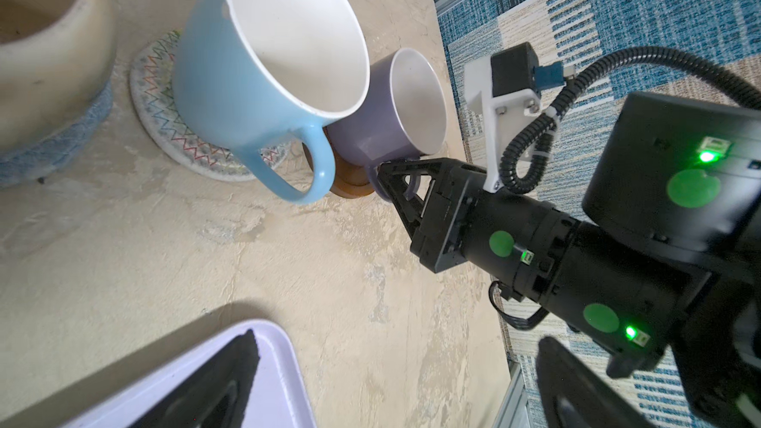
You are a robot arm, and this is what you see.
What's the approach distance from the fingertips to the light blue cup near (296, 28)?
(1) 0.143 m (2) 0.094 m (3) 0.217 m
(1) 0.143 m
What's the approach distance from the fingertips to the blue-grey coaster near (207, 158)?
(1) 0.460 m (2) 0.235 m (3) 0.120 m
(3) 0.120 m
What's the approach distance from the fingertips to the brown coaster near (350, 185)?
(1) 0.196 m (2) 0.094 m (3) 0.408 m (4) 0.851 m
(1) 0.196 m
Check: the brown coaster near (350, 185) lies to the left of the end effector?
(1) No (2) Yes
(2) Yes
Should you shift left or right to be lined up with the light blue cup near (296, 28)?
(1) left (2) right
(1) left
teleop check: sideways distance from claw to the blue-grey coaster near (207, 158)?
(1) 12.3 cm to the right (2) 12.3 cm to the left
(2) 12.3 cm to the left
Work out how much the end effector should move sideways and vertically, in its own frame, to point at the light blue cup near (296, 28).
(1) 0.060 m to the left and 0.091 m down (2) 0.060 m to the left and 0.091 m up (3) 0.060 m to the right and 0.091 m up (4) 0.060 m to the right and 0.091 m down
(2) 0.060 m to the left and 0.091 m up
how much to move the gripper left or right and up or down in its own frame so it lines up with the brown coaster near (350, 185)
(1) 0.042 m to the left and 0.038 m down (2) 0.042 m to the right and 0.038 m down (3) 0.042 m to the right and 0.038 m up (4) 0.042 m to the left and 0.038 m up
(1) 0.042 m to the left and 0.038 m down
